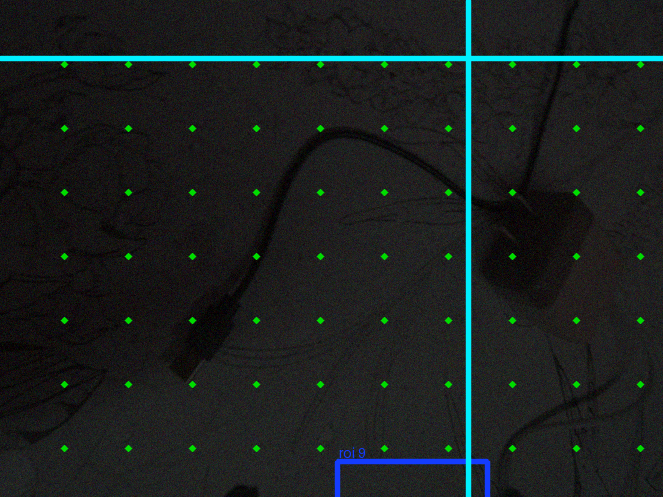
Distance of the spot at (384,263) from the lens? 17.2 cm
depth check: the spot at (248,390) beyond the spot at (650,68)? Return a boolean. false
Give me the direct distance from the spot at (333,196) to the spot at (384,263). 2.9 cm
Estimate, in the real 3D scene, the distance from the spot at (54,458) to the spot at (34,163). 7.2 cm
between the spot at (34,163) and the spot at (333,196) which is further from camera the spot at (333,196)
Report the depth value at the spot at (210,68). 14.2 cm
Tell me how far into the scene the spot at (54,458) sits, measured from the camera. 13.8 cm
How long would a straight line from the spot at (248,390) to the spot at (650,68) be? 22.6 cm
